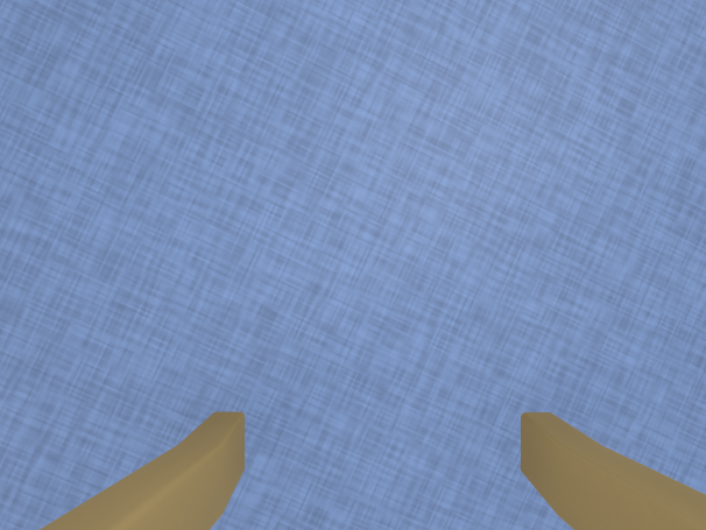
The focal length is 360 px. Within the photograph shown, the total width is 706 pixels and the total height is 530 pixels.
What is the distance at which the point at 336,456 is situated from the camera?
0.11m

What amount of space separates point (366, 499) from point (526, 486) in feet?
0.17

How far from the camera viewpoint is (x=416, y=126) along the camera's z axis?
112 millimetres

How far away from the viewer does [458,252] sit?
4.46 inches

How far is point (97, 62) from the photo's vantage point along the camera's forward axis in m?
0.10

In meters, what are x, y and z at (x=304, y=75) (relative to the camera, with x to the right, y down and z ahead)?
(-0.015, -0.058, 0.110)

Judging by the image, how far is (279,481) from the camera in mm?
109

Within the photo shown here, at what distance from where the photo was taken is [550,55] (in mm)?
115

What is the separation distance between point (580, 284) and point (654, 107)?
0.06m

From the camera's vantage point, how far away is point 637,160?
0.386 ft

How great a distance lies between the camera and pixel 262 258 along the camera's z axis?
0.11 meters

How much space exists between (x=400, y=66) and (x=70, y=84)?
9.8 cm

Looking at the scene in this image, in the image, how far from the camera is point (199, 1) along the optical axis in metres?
0.11

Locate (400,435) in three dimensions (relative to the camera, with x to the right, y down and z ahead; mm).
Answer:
(14, 52, 112)

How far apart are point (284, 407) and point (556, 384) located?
85 millimetres

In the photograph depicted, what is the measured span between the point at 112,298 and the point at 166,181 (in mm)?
38

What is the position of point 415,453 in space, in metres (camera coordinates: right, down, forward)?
(0.019, 0.058, 0.112)
